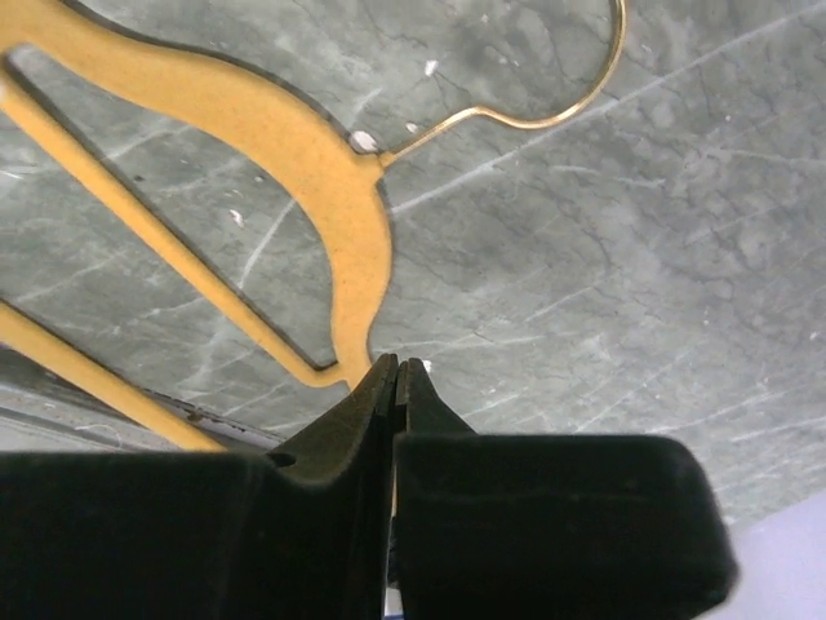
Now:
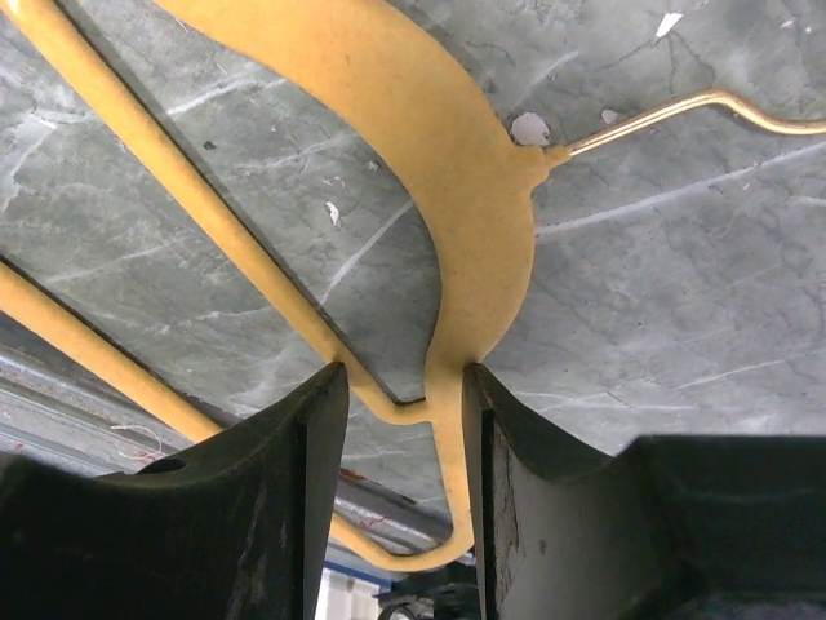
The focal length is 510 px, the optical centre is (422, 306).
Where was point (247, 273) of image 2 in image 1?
[178, 272]
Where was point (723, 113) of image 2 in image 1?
[484, 118]
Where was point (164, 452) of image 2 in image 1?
[124, 448]
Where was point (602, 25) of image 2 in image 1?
[390, 72]
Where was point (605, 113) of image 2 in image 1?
[409, 125]
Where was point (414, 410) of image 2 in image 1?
[331, 371]
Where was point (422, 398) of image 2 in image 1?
[335, 361]
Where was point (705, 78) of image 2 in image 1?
[465, 97]
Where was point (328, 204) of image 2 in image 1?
[232, 211]
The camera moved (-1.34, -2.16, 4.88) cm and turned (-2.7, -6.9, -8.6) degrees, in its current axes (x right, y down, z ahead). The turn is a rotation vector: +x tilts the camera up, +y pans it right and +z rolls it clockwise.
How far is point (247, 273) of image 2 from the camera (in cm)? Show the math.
In image 1: (178, 272)
Lens distortion: small
Without the rotation = (178, 272) rotated by (2.7, 6.9, 8.6) degrees = (257, 220)
Shift in y = 220 - 273 = -53 px
Pixels from centre = 220 - 306 = -86 px
Depth = (focal length × move down - pixels from centre × move ahead) / shift = (510 × (-2.16) - (-86) × 4.88) / (-53) = (-1101.6 - (-419.68)) / (-53) = -681.92 / (-53) = 12.9 cm
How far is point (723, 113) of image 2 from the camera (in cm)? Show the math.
In image 1: (484, 118)
Lens distortion: small
Without the rotation = (484, 118) rotated by (2.7, 6.9, 8.6) degrees = (580, 102)
Shift in x = 580 - 723 = -143 px
Pixels from centre = 580 - 422 = 158 px
Depth = (focal length × move right - pixels from centre × move ahead) / shift = (510 × (-1.34) - 158 × 4.88) / (-143) = (-683.4 - 771.04) / (-143) = -1454.44 / (-143) = 10.2 cm
